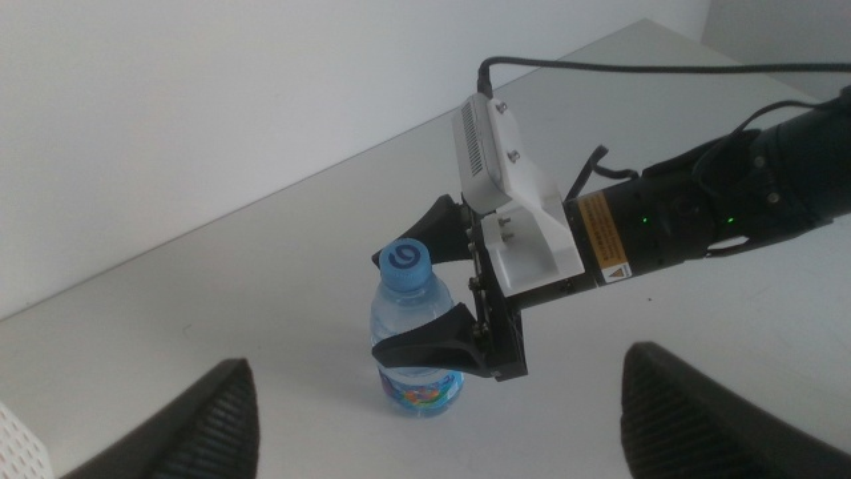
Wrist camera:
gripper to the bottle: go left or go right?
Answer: left
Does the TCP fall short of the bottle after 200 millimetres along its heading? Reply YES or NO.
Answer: YES
